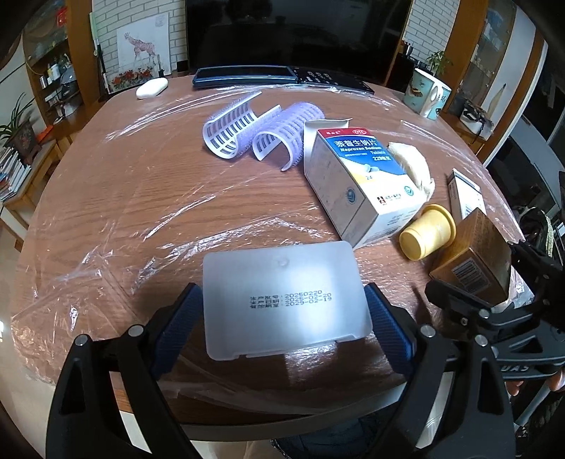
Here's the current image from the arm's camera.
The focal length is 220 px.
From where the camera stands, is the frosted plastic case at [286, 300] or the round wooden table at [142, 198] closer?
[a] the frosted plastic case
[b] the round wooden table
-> [a]
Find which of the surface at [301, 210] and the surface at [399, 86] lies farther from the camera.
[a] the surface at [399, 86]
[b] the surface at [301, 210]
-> [a]
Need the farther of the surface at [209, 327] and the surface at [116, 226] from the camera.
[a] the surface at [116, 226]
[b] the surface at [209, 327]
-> [a]
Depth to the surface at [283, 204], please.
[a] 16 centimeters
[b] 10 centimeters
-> [a]
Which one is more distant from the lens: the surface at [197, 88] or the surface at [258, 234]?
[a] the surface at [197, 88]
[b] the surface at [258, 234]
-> [a]
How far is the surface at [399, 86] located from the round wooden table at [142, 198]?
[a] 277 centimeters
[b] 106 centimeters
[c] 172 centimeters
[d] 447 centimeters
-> [c]
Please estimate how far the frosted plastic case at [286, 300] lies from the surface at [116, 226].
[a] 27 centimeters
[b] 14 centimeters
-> [b]
